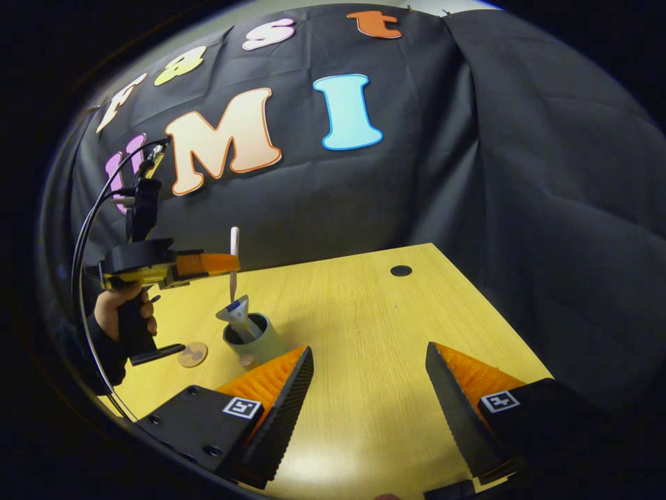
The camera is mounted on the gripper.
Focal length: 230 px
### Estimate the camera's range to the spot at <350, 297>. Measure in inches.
18.6 in

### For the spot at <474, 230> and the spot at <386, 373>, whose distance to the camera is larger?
the spot at <474, 230>

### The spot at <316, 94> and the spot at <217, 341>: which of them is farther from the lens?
the spot at <316, 94>

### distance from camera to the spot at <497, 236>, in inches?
24.1 in

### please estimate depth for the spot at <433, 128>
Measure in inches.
22.0 in

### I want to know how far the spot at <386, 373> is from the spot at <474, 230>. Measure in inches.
25.7 in

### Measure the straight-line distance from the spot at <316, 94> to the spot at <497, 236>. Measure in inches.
31.3 in

